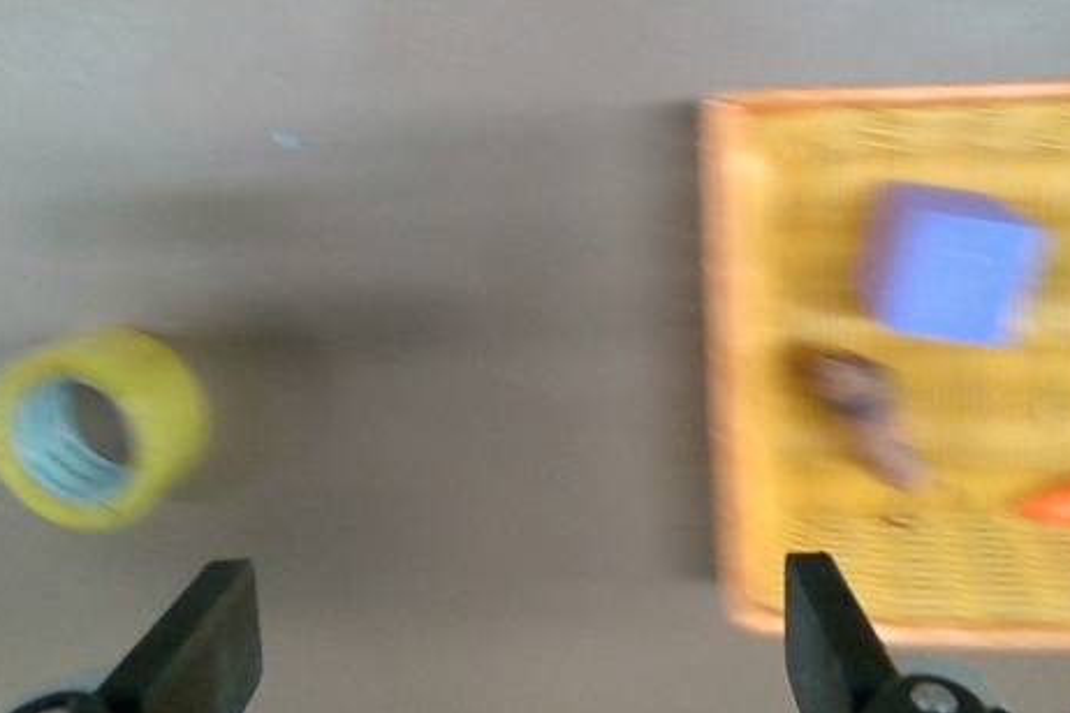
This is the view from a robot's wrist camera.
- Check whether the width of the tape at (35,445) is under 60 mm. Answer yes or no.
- No
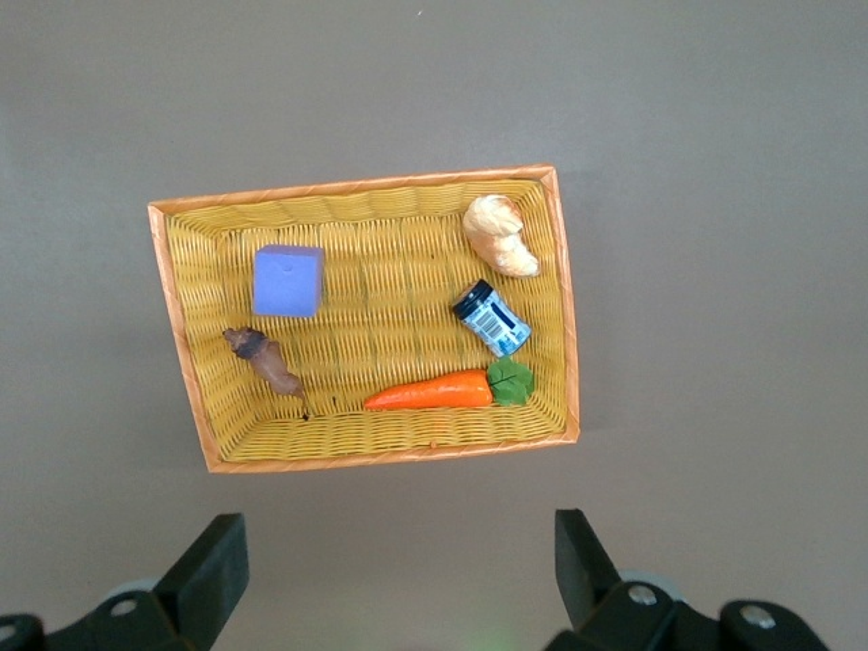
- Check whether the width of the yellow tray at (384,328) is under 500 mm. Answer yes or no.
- Yes
